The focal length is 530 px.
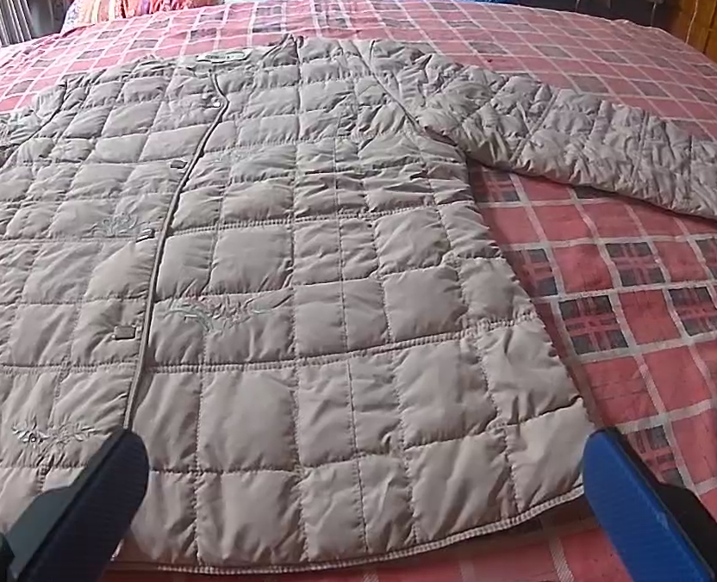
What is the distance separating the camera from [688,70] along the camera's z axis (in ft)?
2.08

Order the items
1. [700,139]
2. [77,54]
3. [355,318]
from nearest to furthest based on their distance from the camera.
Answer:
[355,318] < [700,139] < [77,54]

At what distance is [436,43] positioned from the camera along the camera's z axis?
0.63m

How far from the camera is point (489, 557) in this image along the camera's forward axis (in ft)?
0.80

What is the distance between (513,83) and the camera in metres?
0.54

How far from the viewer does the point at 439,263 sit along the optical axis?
0.35m

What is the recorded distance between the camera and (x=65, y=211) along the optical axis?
40.6cm

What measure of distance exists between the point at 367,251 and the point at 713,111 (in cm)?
52.7

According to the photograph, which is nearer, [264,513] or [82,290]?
[264,513]

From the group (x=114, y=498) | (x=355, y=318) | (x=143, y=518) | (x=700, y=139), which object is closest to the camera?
(x=114, y=498)

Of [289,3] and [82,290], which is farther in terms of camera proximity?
[289,3]

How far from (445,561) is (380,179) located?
0.952ft

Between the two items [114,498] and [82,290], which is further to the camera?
[82,290]

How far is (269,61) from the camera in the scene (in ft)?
1.93

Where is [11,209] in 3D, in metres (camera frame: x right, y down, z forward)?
(-0.318, -0.074, 0.406)

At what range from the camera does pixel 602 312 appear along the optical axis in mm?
343

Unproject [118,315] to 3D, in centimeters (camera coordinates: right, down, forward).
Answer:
(-16.1, 1.7, 33.1)

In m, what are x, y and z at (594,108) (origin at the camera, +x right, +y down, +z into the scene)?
(0.252, -0.197, 0.506)

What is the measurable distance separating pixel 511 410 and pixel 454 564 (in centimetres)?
8.9

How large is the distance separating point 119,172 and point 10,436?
0.26 meters

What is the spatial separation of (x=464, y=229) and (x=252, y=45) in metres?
0.43

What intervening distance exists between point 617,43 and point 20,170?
816 millimetres

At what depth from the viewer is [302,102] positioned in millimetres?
520
